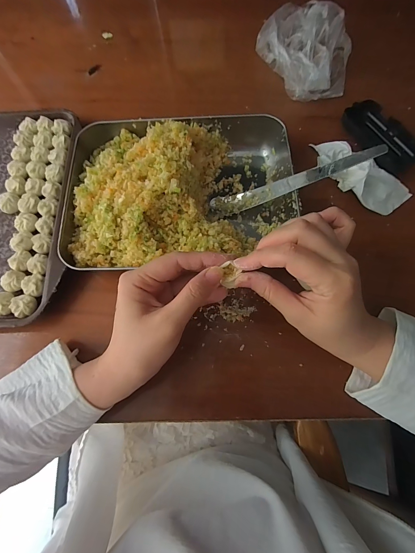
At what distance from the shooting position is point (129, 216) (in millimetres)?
275

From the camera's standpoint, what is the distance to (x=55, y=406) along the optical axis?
22.1 centimetres

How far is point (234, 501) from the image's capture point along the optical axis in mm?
293

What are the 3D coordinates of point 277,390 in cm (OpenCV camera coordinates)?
(7.1, 11.5, 27.4)

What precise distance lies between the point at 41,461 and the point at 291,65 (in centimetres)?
53.8

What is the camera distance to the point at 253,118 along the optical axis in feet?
1.08

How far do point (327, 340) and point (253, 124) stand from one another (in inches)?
10.69

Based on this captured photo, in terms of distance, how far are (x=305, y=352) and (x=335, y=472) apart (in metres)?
0.23

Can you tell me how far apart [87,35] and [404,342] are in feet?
2.13

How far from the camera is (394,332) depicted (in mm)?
231

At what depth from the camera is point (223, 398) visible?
27.6cm

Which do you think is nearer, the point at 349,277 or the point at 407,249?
the point at 349,277

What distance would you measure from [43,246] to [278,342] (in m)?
0.29

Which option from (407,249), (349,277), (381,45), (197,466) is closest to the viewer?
(349,277)

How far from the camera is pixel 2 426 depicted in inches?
8.77

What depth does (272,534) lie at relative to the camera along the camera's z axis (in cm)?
24.7

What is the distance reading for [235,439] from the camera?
0.44 m

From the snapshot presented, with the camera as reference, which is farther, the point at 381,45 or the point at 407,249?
the point at 381,45

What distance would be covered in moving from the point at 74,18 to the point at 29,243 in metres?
0.45

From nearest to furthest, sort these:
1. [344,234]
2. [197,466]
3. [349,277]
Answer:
[349,277]
[344,234]
[197,466]

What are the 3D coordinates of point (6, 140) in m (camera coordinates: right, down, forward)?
(-0.284, -0.194, 0.392)

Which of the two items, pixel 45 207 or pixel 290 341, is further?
pixel 45 207

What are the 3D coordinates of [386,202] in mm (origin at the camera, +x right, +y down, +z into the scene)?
(222, -92, 324)
